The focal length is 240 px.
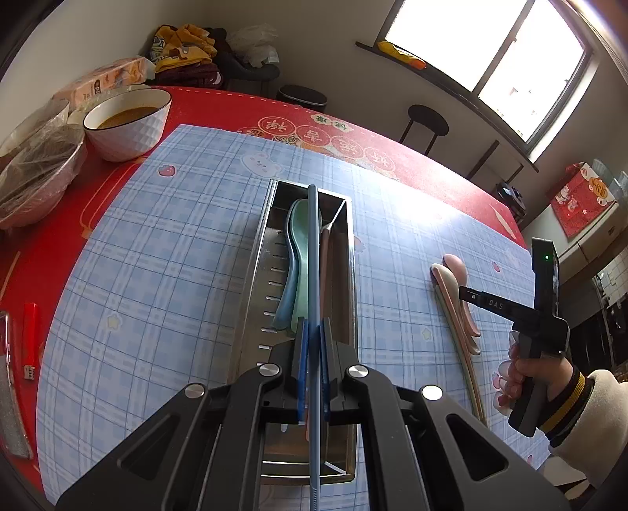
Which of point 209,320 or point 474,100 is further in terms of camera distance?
point 474,100

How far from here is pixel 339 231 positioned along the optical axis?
270 mm

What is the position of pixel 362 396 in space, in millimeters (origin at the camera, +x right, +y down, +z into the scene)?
(16, 44, 69)

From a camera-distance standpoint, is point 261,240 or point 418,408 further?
point 261,240

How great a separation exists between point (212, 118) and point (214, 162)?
0.149 meters

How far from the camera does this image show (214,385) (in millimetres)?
168

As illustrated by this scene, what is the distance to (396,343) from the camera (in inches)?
9.49

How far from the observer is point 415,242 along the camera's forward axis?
0.343 m

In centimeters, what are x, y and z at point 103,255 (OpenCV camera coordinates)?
(-22.1, -0.6, 18.6)

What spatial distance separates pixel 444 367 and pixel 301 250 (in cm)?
22.0

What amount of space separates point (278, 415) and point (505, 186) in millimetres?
1672

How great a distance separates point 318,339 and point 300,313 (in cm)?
9.7

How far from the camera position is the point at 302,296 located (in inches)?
8.37

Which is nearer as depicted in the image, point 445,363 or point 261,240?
point 261,240

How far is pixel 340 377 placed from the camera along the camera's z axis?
78 millimetres

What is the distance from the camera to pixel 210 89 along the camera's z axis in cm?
44.4

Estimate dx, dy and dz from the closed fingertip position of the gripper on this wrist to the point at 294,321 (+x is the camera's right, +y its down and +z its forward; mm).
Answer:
(-15, 17, 73)

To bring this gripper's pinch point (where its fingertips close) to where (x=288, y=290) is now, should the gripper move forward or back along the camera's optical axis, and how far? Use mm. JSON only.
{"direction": "forward", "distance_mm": 84}

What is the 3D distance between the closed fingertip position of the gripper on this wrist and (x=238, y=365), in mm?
64

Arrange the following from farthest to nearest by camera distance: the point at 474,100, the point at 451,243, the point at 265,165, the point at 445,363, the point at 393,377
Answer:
the point at 474,100, the point at 451,243, the point at 265,165, the point at 445,363, the point at 393,377

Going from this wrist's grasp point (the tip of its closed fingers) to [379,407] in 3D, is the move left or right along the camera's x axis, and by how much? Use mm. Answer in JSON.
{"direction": "right", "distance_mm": 20}

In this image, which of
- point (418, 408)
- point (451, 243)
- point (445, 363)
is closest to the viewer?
point (418, 408)

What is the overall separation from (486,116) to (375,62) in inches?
29.39

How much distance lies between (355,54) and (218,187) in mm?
1100

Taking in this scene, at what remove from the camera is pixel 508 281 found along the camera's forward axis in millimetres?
397

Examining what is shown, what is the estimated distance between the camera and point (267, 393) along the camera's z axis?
0.071m

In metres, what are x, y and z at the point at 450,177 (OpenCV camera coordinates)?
(0.380, -0.230, 0.558)
